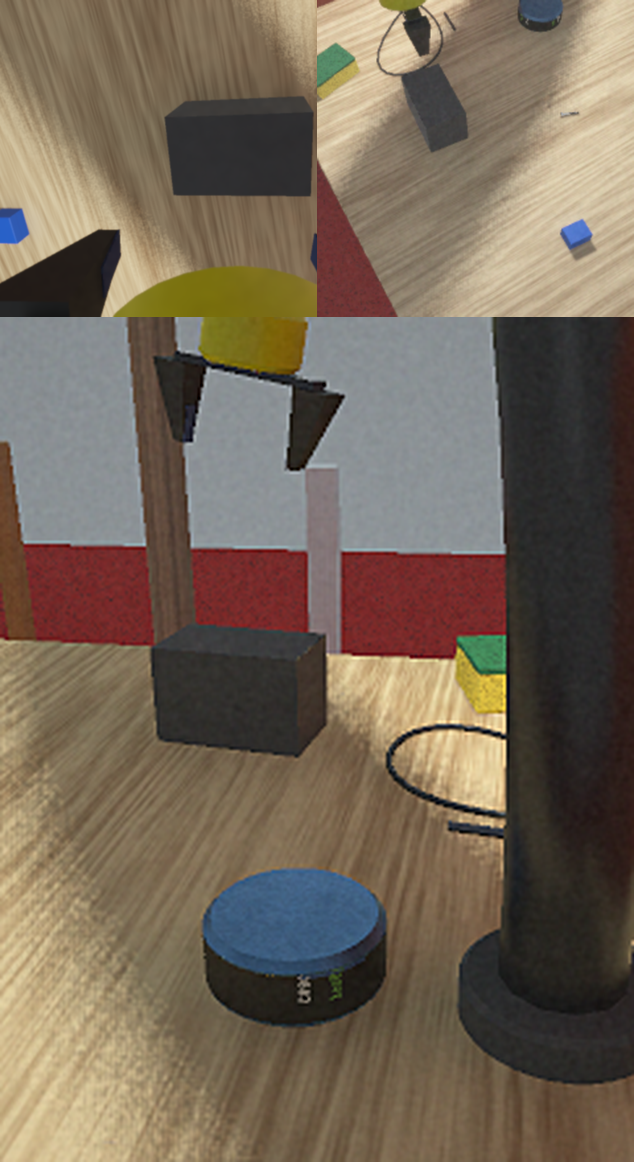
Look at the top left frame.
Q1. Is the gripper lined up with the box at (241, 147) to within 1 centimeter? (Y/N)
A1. N.

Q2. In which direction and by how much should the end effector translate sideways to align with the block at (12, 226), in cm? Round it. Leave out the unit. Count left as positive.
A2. 23

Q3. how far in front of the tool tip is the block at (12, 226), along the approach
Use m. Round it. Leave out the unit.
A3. 0.23

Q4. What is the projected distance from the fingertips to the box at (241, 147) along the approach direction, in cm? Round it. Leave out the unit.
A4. 13

